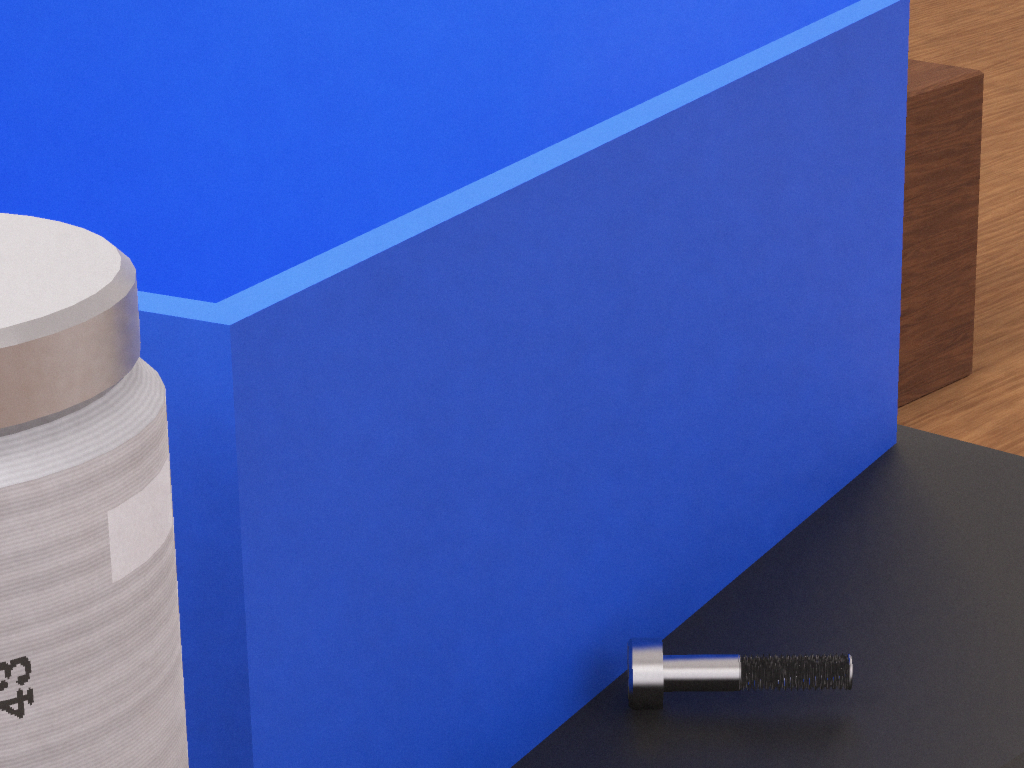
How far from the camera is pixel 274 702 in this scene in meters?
0.47

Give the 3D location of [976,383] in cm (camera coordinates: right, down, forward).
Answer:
(52.8, -0.1, 311.6)

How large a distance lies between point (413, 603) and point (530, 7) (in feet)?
0.87

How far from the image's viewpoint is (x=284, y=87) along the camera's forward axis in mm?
781

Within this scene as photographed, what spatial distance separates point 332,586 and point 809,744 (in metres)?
0.13

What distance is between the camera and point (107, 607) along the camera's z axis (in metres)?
0.38

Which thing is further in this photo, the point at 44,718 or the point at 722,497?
the point at 722,497

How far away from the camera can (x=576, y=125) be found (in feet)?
2.42

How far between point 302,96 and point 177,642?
393 millimetres

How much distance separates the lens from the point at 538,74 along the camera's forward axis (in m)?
0.74

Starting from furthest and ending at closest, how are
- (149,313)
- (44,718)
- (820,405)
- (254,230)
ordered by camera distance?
1. (254,230)
2. (820,405)
3. (149,313)
4. (44,718)

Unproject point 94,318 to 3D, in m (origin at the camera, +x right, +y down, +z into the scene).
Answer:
(-0.057, -0.009, 0.373)

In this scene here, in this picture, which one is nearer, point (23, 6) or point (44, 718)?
point (44, 718)

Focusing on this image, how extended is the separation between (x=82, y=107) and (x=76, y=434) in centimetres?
46.1

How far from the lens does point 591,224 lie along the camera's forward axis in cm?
55.2

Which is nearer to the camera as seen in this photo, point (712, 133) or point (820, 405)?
point (712, 133)

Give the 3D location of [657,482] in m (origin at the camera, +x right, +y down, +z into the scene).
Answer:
(0.032, 0.021, 0.598)

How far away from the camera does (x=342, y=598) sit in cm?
48.7

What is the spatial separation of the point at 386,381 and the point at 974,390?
2660mm

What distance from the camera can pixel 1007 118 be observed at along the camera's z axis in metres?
4.30

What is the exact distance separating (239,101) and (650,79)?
0.13 metres

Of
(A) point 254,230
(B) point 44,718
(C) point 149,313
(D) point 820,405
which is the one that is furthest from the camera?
(A) point 254,230

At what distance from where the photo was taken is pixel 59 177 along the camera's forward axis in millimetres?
832
